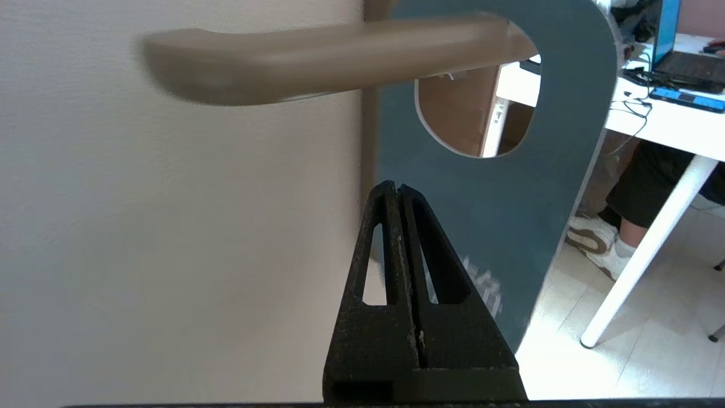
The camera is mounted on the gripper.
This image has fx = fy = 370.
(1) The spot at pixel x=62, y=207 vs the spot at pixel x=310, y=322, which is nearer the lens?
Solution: spot at pixel x=62, y=207
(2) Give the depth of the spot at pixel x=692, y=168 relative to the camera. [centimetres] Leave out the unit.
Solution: 77.0
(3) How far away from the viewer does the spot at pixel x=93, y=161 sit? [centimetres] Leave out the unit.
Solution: 14.2
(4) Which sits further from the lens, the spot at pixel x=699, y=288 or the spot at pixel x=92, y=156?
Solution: spot at pixel x=699, y=288
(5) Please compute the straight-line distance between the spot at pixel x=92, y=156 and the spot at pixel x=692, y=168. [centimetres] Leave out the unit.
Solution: 102.6
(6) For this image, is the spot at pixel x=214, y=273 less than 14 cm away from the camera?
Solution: No
